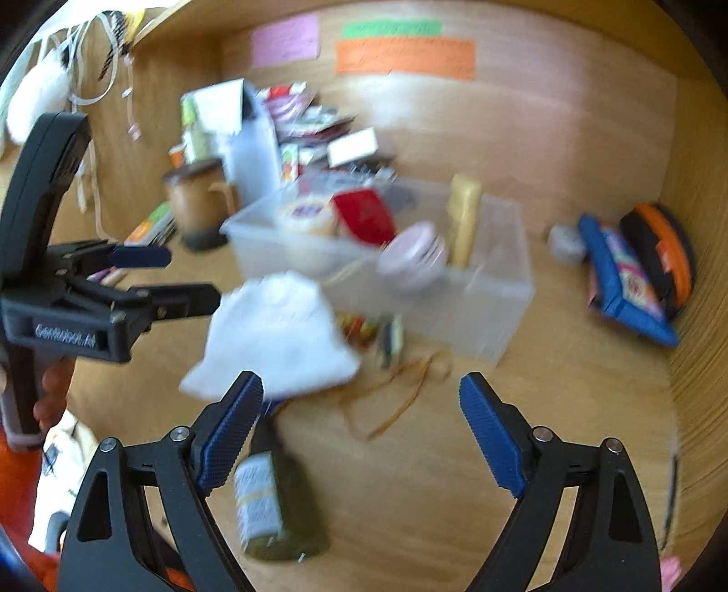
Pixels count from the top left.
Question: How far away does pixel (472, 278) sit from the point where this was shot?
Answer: 16.3 centimetres

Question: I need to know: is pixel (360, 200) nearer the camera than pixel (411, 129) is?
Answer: Yes

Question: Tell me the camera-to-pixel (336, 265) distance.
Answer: 20.4 centimetres

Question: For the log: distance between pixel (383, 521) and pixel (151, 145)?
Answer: 56.9 centimetres

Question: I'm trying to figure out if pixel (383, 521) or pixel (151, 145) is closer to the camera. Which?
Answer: Pixel (383, 521)

